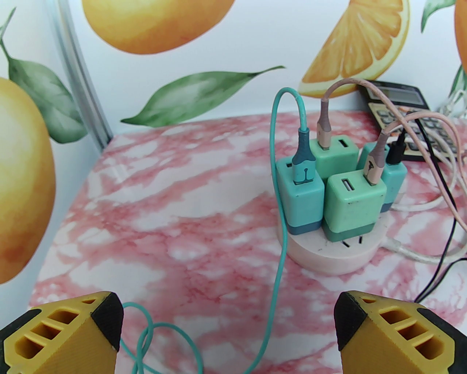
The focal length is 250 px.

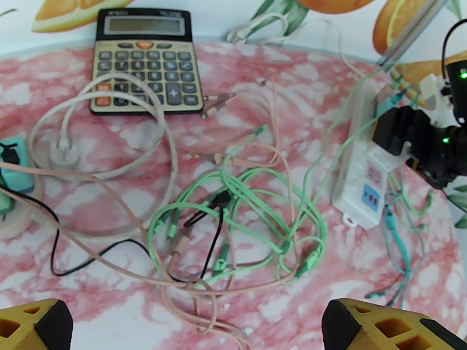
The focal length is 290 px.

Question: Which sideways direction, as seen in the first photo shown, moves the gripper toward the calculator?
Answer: right

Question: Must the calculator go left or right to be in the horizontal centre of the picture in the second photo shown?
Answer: right

